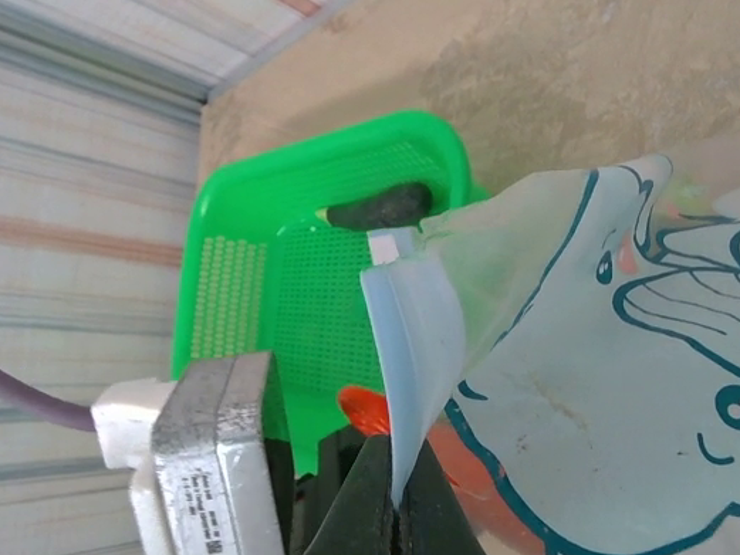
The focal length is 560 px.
Query: What depth would a depth sensor at the camera report for pixel 149,320 (millimeters)?
Result: 826
Query: What depth would a depth sensor at the camera report for pixel 156,547 (millimeters)?
Result: 118
Query: What depth would a depth sensor at the camera report for pixel 147,280 (millimeters)?
Result: 832
Query: What depth would a depth sensor at the camera report for pixel 191,415 (millimeters)?
Result: 123
Query: What depth would a depth sensor at the camera report for pixel 108,305 (millimeters)?
Result: 791
